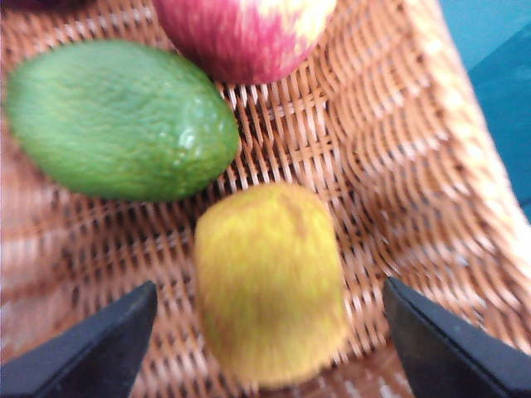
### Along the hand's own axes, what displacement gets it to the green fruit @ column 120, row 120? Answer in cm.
5.0 cm left, then 5.2 cm up, then 1.9 cm forward

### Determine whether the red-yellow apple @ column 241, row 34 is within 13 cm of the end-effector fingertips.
yes

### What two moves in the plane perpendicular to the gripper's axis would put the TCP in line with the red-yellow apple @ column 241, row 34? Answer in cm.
1.1 cm left, then 7.9 cm up

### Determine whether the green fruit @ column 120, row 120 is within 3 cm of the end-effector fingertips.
no

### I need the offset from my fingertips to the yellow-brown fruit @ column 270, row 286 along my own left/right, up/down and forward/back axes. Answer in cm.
0.2 cm left, then 0.2 cm up, then 0.1 cm back

